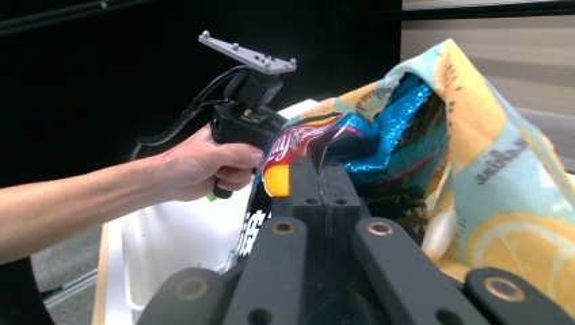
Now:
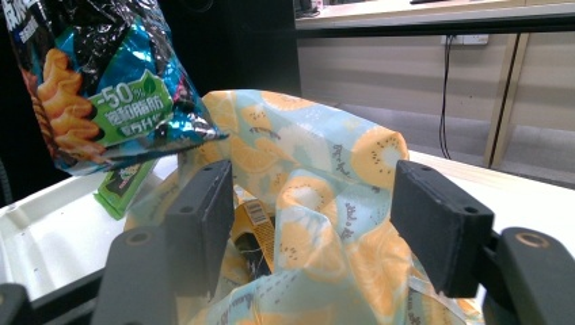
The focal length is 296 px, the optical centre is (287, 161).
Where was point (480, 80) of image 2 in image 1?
out of view
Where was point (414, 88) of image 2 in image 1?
[547, 81]
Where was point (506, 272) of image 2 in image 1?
on the gripper
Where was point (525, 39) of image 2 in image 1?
out of view
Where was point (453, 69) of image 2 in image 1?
out of view
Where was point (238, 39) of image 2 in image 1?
[336, 22]
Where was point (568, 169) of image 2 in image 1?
out of view
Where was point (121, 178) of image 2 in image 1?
hidden
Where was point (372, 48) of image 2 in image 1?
[495, 30]
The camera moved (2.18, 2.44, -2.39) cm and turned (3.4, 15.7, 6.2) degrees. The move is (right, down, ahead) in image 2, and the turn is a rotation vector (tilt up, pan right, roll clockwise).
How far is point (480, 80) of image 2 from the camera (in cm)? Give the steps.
In image 1: out of view, so can't triangulate
Estimated depth ≈ 125.1 cm
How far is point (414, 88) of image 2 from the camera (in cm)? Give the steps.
In image 1: (547, 81)
Lens distortion: small
Without the rotation = (547, 81) rotated by (-3.4, -15.7, -6.2) degrees = (419, 92)
Parallax in x = 419 − 414 = 5 px, too small to triangulate
Estimated depth ≈ 144.8 cm
